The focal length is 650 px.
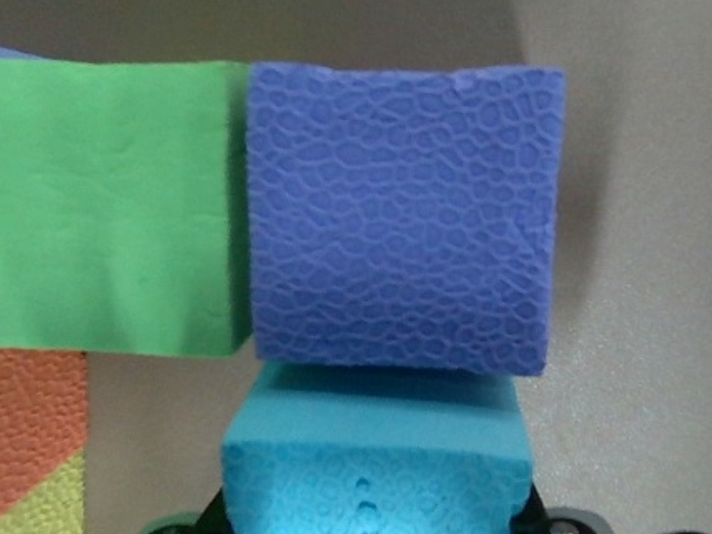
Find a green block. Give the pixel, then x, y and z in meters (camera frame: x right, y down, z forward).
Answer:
(90,208), at (-0.051, -0.011, 0.130)

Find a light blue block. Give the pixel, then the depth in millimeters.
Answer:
[373,508], 124 millimeters

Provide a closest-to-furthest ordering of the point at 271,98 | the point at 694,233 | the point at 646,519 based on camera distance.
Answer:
the point at 271,98 < the point at 694,233 < the point at 646,519

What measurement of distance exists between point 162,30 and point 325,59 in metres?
0.047

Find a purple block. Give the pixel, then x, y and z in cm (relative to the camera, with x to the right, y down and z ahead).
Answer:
[405, 215], at (0.9, -1.0, 11.9)

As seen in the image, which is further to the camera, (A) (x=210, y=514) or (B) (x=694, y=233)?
(B) (x=694, y=233)

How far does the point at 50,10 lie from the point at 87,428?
0.423 feet

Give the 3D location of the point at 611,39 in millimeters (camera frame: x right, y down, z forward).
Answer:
(68, -61, 163)

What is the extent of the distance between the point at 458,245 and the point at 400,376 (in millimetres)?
35

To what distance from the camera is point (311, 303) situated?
0.414 ft

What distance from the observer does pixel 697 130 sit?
0.164 m

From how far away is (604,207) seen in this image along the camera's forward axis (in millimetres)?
173

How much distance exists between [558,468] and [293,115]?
5.45 inches

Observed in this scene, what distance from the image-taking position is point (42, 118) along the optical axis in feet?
0.417

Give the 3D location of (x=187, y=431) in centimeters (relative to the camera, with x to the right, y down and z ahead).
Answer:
(-5.3, 5.2, 21.4)

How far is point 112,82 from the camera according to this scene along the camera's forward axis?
12.3 cm

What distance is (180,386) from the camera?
0.691 feet

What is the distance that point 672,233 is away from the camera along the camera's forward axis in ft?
0.563

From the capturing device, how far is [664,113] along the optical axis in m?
0.164
